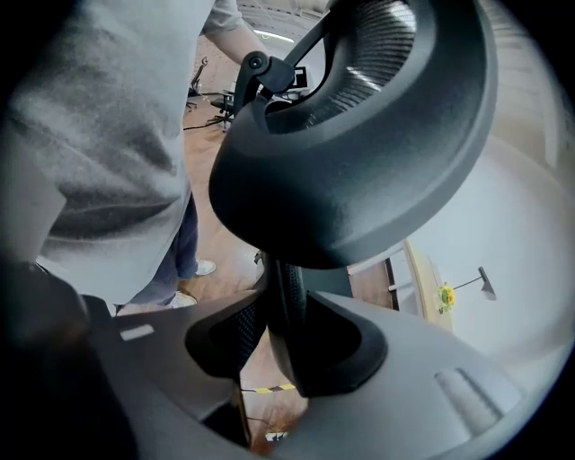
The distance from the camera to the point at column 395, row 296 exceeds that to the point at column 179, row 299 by 80.0 centimetres.
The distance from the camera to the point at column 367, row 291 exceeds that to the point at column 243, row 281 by 46.7 centimetres.
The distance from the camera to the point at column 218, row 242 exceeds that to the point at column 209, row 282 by 17.2 centimetres.
